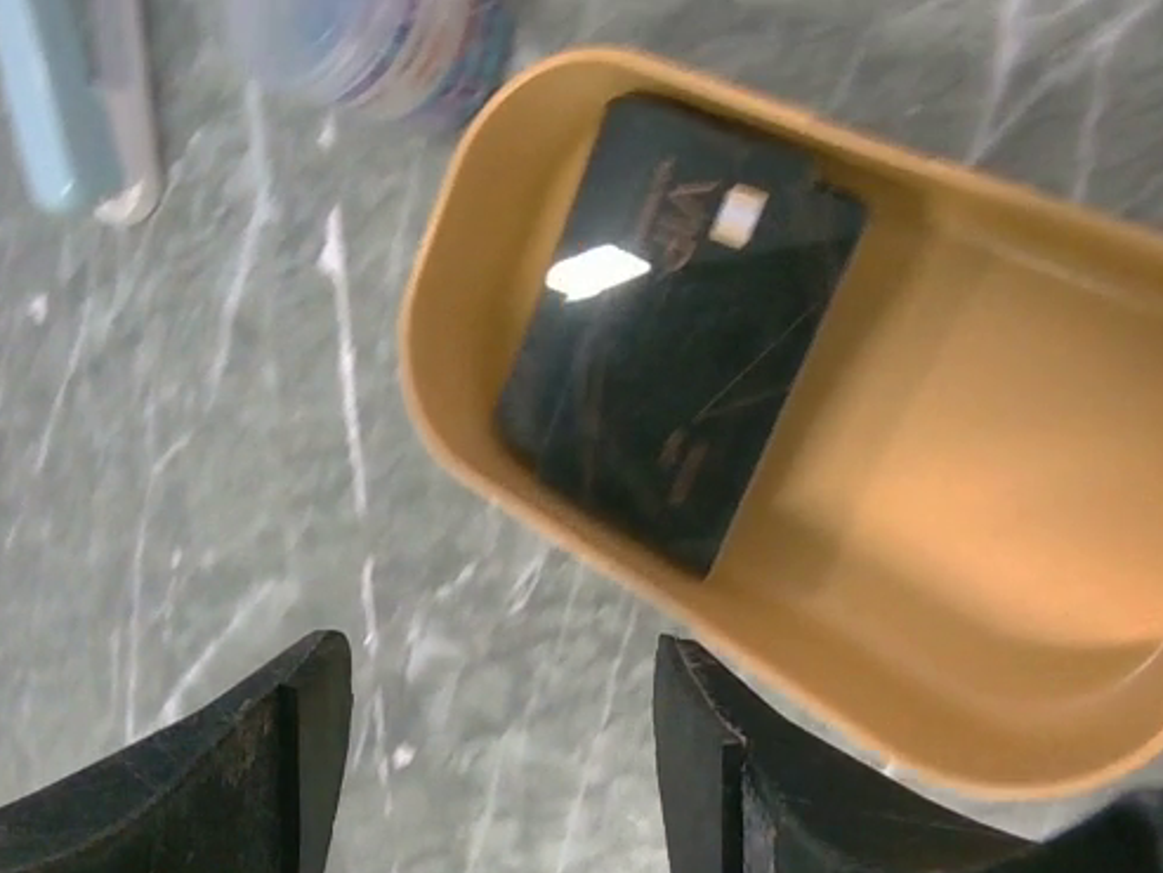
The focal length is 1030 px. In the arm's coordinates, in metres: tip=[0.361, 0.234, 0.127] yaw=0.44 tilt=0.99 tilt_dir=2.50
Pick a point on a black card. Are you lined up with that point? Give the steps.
Black card: pixel (706, 246)
Where the gripper would land if it went straight down: (783, 604)
Offset right in the picture ≈ -0.012 m
Offset up in the picture ≈ 0.080 m
Picture right, in the arm's axes = (cos(yaw), sin(yaw)) = (cos(0.44), sin(0.44)) = (0.905, 0.426)
Picture up, in the arm's axes = (-sin(yaw), cos(yaw)) = (-0.426, 0.905)
Move = offset right × picture right + offset up × picture up = -0.012 × (0.905, 0.426) + 0.080 × (-0.426, 0.905) = (-0.045, 0.067) m
New position = tip + move = (0.361, 0.234) + (-0.045, 0.067) = (0.316, 0.301) m
Distance to move = √((-0.045)² + 0.067²) = 0.081 m
Lined up (within 0.02 m)? 0.081 ≥ 0.02, so no
